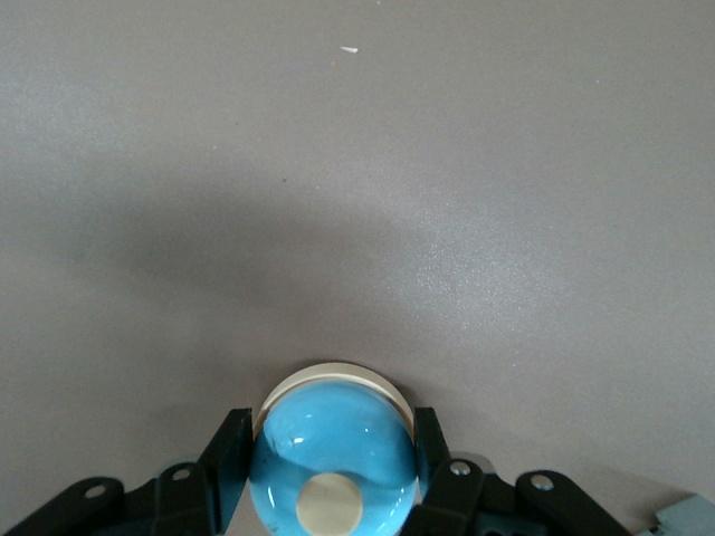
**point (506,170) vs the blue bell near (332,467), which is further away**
point (506,170)

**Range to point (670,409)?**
about 6.8 in

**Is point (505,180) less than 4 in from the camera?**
no

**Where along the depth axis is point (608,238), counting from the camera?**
about 6.7 in

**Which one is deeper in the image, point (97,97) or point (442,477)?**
point (97,97)

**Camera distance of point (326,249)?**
about 6.6 in

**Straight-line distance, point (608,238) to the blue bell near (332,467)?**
about 5.3 in

